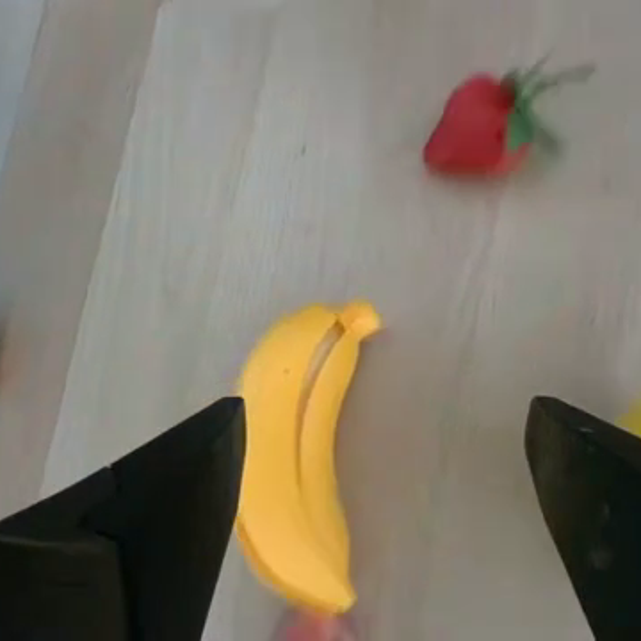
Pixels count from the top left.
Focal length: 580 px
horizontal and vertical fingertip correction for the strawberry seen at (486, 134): right 4.2 centimetres and up 5.0 centimetres
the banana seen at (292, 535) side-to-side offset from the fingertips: left 1.8 centimetres
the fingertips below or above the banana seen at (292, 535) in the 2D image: above
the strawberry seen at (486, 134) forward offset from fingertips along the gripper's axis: 9.4 centimetres
